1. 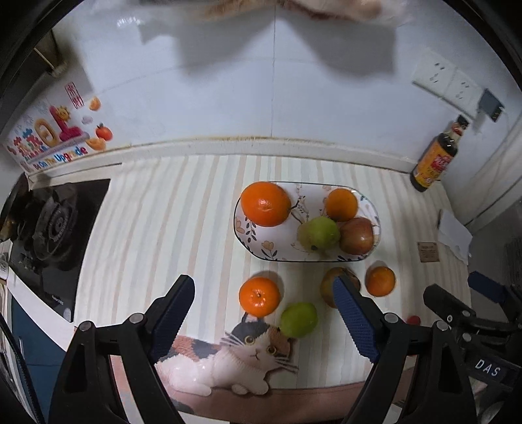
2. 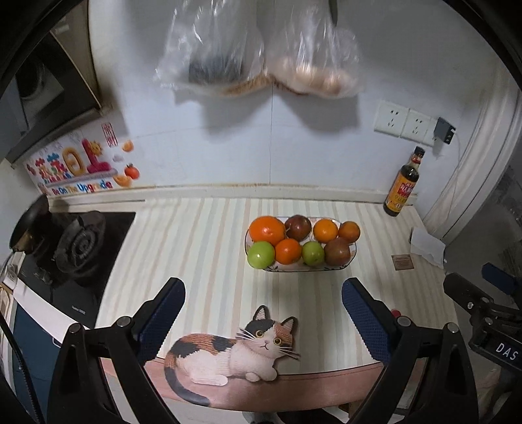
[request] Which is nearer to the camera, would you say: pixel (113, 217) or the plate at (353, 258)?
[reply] The plate at (353, 258).
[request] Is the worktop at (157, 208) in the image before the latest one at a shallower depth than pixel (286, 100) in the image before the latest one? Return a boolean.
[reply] False
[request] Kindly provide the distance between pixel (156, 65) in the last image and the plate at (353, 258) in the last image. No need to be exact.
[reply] 64 centimeters.
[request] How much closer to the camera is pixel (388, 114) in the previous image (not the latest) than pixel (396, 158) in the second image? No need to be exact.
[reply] 16 centimeters.
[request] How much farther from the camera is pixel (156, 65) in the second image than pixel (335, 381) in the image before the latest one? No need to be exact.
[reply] 5 centimeters.
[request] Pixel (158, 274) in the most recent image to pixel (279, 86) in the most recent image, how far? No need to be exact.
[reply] 50 centimeters.
